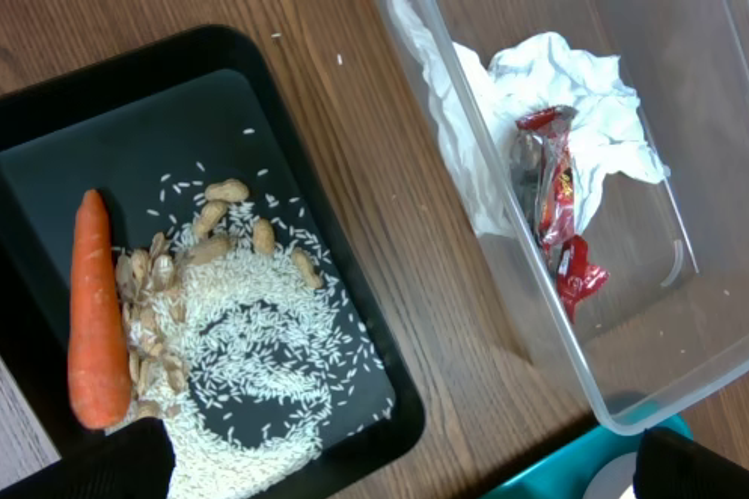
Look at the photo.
Relative to my gripper, is the carrot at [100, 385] on the left or the right?

left

Left or right of the gripper: the shallow black tray at [14, 293]?

left

By how much should the gripper move forward to bring its tips level with the carrot?

approx. 5.6 inches

how much further forward from the jaw tips to the shallow black tray at [14, 293]

approx. 6.7 inches

